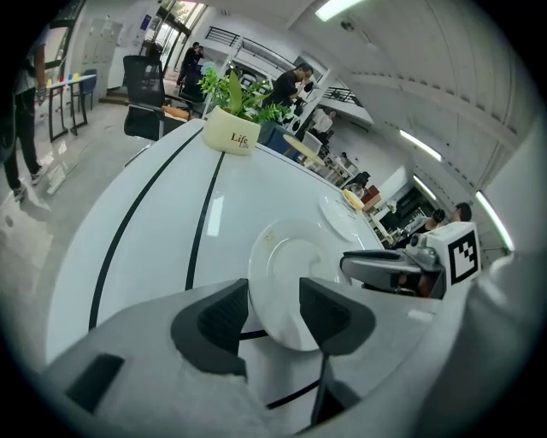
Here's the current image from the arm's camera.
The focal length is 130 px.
Question: how about the point at 276,142, is it farther than 4600 millimetres from the camera
Reply YES or NO.
Answer: NO

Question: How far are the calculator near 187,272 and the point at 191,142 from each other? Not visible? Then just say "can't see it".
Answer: can't see it

Question: For this image, determine the depth of the point at 380,177.
Answer: 3837 millimetres

